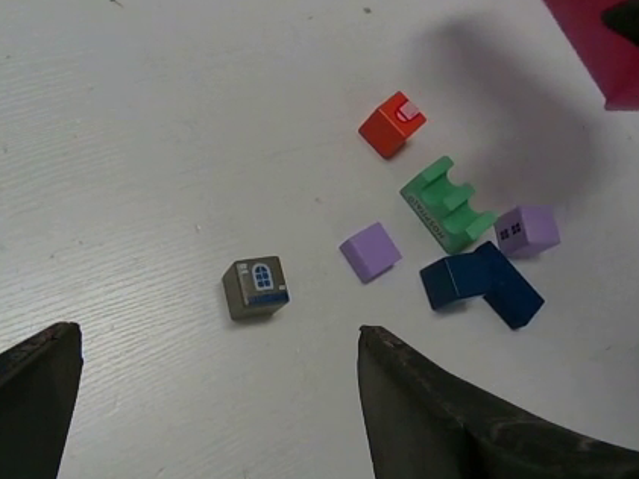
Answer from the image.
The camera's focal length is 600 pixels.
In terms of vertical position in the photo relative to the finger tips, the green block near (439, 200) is further up.
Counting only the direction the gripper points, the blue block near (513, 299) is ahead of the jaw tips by 16.9 centimetres.
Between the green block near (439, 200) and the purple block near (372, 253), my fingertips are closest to the purple block.
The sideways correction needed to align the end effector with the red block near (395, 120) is 11.4 centimetres to the right.
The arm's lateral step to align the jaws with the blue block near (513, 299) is 19.9 centimetres to the right.
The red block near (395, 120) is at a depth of 41.9 centimetres.
